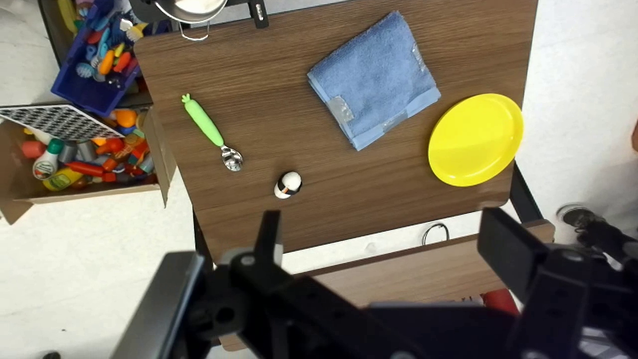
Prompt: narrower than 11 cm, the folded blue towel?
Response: No.

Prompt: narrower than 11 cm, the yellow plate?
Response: No.

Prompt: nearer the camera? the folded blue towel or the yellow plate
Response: folded blue towel

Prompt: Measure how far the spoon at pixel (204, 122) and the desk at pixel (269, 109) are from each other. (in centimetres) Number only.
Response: 10.5

